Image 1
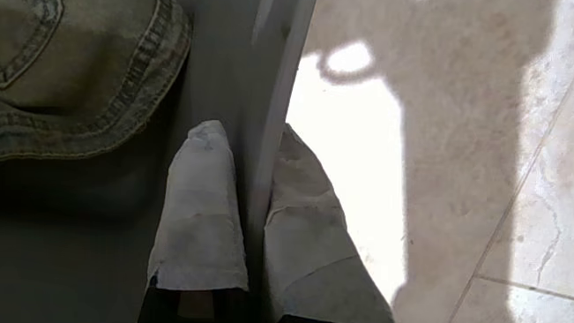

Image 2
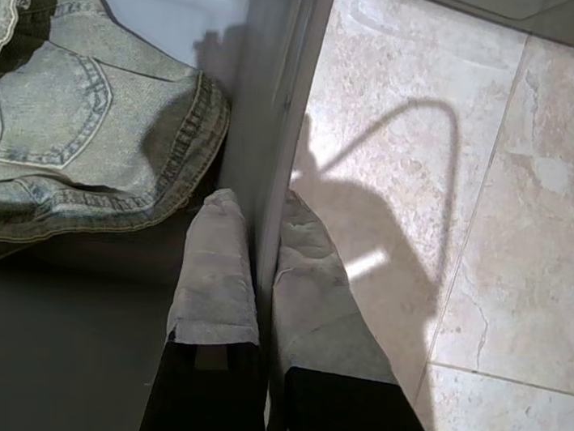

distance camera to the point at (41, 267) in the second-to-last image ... 21.3 centimeters.
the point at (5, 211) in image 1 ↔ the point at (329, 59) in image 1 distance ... 30.0 centimeters.
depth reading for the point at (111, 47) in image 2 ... 25.4 centimeters.
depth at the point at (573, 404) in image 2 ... 75.8 centimeters.
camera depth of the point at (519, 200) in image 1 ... 55.2 centimeters.
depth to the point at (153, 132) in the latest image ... 24.7 centimeters.
